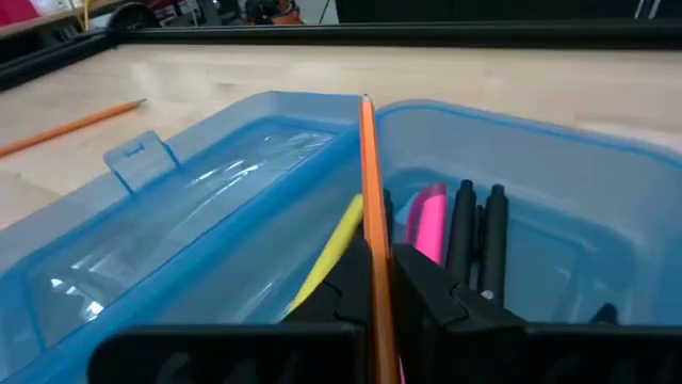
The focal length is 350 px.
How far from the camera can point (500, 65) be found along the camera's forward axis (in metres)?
0.317

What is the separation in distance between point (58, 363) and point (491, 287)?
0.176 meters

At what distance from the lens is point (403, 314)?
0.080 m

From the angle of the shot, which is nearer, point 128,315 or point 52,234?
point 128,315

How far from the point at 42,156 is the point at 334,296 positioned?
0.354m

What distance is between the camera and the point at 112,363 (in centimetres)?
3.6

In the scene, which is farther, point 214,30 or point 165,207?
point 214,30

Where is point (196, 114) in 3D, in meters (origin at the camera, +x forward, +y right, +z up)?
(0.323, -0.137, 0.073)

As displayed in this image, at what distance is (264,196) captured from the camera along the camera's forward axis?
200 millimetres

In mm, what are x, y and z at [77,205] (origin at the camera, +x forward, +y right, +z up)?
(231, -179, -8)

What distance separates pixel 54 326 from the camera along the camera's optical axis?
0.515 ft

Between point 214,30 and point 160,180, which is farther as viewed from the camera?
point 214,30

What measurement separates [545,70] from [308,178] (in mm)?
235

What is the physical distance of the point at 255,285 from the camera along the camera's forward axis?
6.21 inches

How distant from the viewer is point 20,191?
259 mm

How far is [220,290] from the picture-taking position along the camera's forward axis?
158 millimetres

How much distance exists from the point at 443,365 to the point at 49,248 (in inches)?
9.26

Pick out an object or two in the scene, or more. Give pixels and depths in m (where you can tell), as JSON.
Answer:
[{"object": "yellow marker", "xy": [322, 259]}, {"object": "pink marker", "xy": [428, 211], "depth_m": 0.156}, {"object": "orange pencil", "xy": [370, 203]}]
